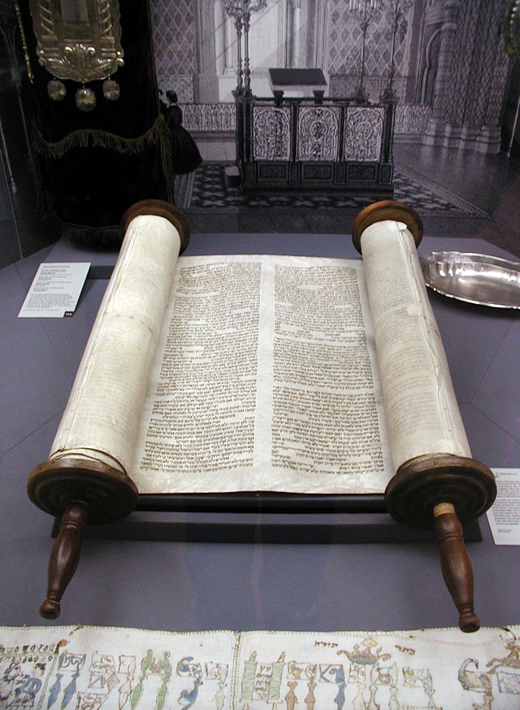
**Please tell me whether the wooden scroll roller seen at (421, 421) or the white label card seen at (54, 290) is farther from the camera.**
the white label card

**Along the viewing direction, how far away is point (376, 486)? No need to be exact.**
about 1.1 meters

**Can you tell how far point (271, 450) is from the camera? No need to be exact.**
about 1.1 meters

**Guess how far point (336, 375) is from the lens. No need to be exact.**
about 1.3 meters

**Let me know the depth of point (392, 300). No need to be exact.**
about 1.3 meters

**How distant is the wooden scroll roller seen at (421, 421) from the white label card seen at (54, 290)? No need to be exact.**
about 0.8 meters

